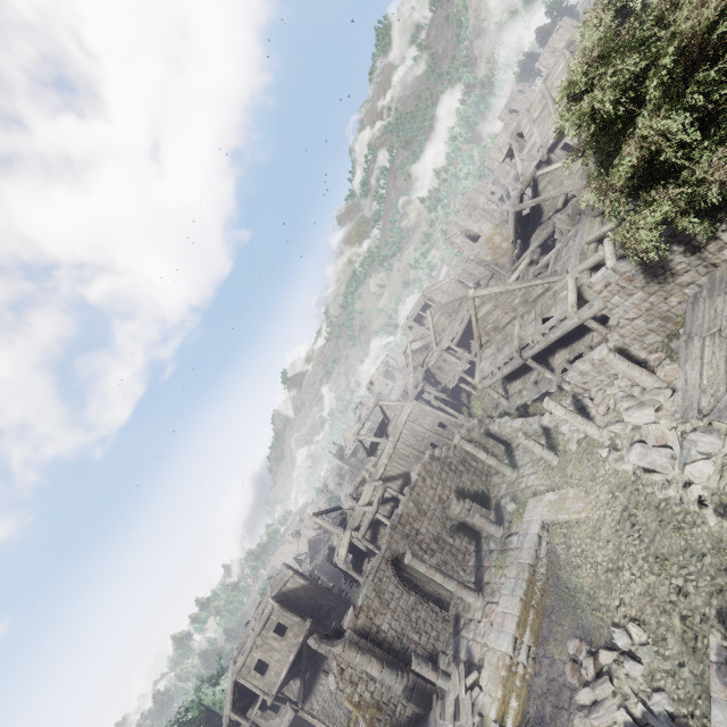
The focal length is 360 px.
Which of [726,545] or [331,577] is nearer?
[726,545]

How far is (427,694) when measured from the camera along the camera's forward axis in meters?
16.6

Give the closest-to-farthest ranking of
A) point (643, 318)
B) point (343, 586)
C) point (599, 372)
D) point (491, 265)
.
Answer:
point (643, 318), point (599, 372), point (491, 265), point (343, 586)

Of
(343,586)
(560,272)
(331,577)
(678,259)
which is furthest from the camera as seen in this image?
(331,577)

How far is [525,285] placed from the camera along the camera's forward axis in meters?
19.7

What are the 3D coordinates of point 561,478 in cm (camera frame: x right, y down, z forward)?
(917, 533, 1681)

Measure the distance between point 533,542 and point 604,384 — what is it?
765cm

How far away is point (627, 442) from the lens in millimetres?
13203

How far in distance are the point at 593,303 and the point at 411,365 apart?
34204 mm

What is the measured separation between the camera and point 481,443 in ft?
79.7

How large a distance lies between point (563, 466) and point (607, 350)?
7407 millimetres

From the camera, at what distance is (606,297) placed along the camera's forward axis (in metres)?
13.4

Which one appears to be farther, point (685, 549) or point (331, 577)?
point (331, 577)

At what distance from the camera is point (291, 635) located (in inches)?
1033

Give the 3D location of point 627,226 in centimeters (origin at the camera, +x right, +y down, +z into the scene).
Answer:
(764, -396, 1052)

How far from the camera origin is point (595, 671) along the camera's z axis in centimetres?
1048

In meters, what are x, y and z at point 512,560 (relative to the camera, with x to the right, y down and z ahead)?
(6.68, 8.82, 16.27)

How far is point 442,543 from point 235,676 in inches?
691

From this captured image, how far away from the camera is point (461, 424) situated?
37156 millimetres

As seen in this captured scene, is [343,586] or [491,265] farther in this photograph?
[343,586]

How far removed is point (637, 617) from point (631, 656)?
101 centimetres

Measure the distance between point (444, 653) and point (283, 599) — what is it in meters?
16.1

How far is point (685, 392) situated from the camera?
7859 mm
